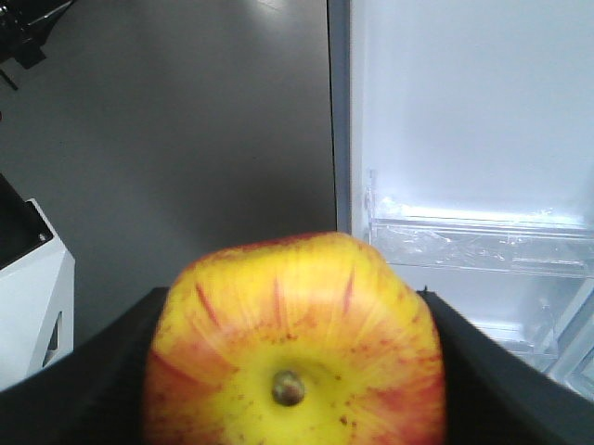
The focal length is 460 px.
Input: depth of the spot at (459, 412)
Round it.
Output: Approx. 8 centimetres.
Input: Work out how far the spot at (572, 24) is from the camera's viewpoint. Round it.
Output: Approx. 39 centimetres.
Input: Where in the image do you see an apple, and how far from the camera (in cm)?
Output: (292, 316), 9 centimetres
